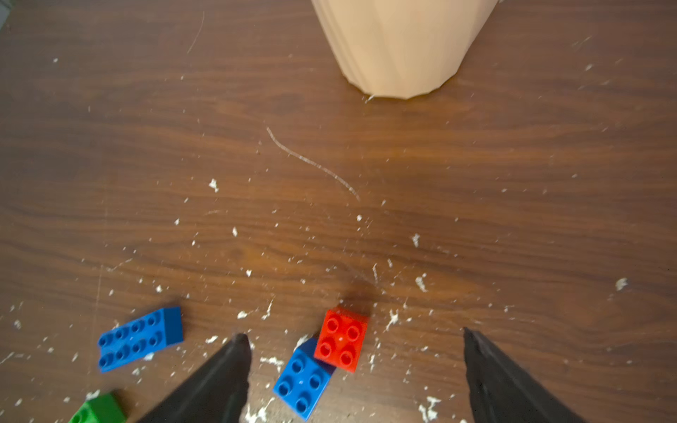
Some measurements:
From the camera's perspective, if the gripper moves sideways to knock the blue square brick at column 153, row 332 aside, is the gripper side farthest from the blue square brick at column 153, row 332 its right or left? right
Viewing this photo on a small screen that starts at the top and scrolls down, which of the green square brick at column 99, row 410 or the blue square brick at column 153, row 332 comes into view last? the green square brick
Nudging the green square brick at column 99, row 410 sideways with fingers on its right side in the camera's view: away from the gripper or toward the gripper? away from the gripper
